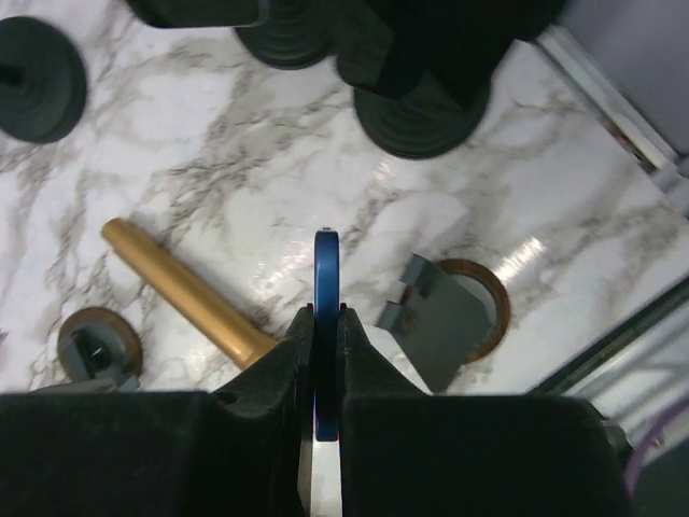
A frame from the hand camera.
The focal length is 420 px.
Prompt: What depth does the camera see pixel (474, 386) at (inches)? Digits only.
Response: 14.8

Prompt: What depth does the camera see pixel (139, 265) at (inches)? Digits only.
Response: 14.9

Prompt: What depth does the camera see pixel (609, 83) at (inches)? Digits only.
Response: 13.5

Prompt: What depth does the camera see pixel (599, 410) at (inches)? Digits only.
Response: 14.1

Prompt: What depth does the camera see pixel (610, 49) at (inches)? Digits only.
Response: 12.9

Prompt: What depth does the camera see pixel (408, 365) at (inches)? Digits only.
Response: 15.0

